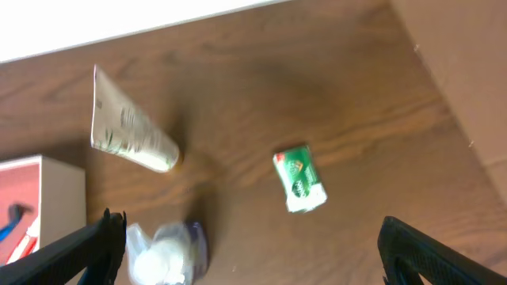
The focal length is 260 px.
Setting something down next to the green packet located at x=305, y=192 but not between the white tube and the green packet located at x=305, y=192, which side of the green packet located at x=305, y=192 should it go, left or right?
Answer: right
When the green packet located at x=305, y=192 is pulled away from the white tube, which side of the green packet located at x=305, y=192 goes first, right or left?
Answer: right
